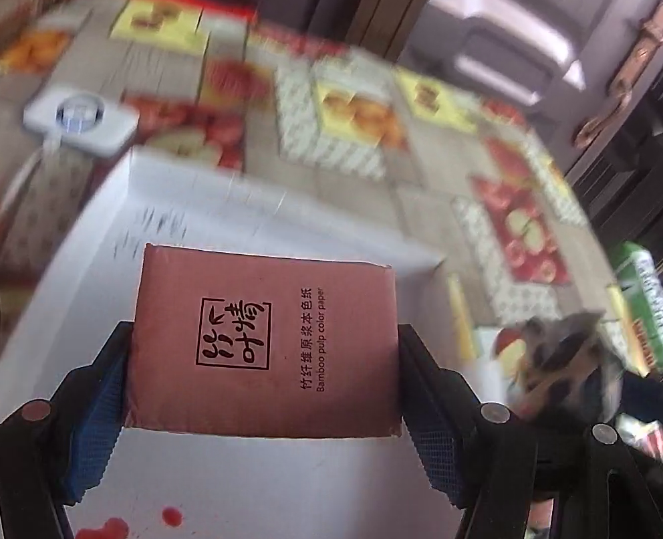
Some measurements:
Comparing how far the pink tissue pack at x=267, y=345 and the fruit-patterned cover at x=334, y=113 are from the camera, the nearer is the pink tissue pack.
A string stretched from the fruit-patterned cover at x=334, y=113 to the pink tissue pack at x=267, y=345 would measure 15.9 in.
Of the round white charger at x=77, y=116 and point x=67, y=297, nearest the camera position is point x=67, y=297.
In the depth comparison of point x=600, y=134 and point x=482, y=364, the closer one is point x=482, y=364.
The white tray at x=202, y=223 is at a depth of 11.3 in.
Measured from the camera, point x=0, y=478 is 1.8 in away.
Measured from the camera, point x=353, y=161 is 16.3 in away.
